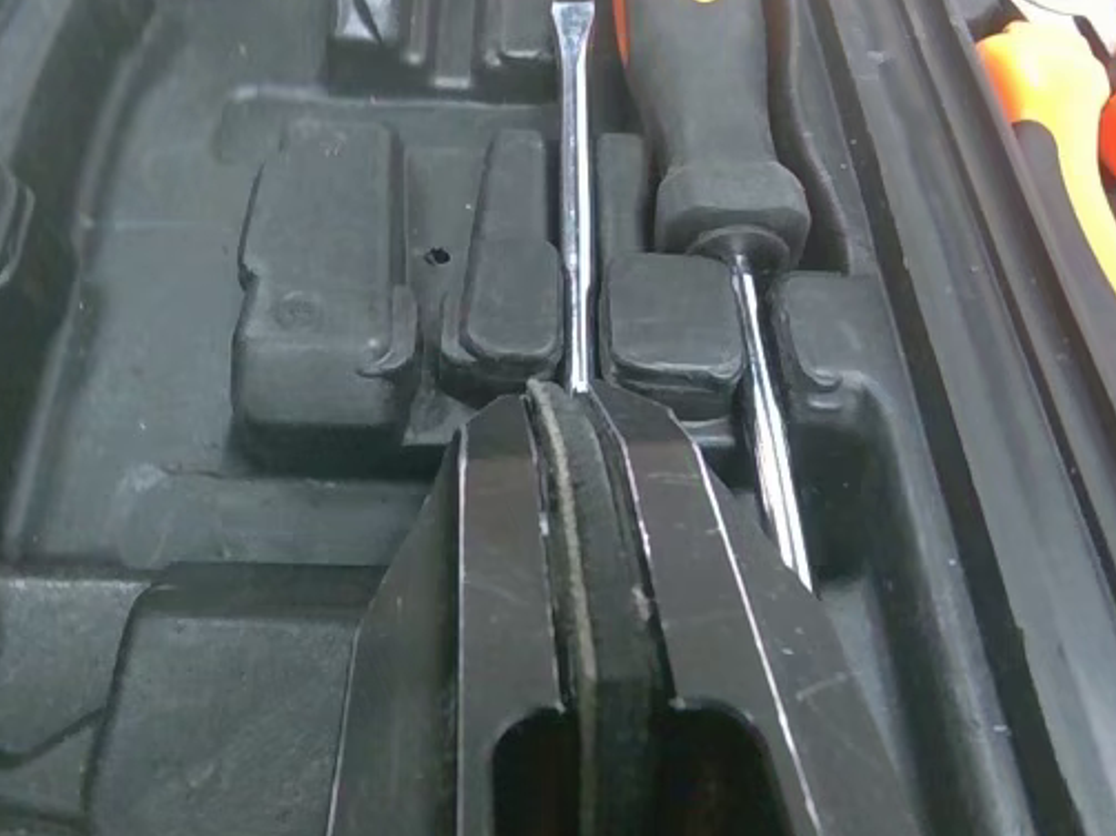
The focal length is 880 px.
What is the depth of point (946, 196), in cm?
12.4
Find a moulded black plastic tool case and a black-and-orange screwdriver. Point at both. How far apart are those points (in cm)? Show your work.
Moulded black plastic tool case: at (183, 311), depth ≈ 13.6 cm
Black-and-orange screwdriver: at (731, 205), depth ≈ 12.6 cm
Difference across the image ≈ 8.4 cm
Depth difference = 13.6 − 12.6 = 1.0 cm
Total distance = √(difference across the image² + depth difference²) = √(8.4² + 1.0²) = 8.5 cm
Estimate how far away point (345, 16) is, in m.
0.156
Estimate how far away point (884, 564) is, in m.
0.105
